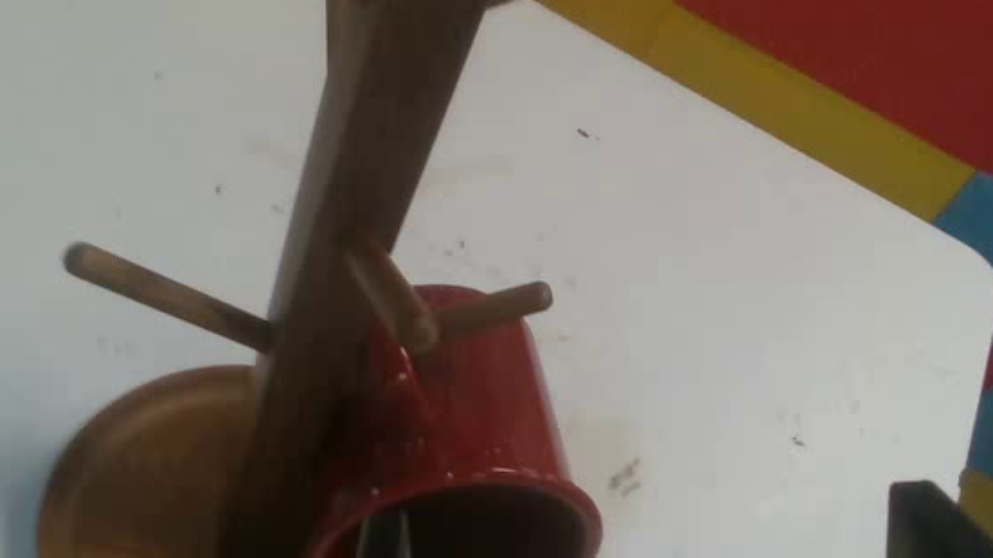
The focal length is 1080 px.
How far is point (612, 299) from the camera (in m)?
0.584
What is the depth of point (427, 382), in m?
0.352
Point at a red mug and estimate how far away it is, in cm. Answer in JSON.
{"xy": [450, 440], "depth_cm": 33.9}
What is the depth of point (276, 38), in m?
0.628
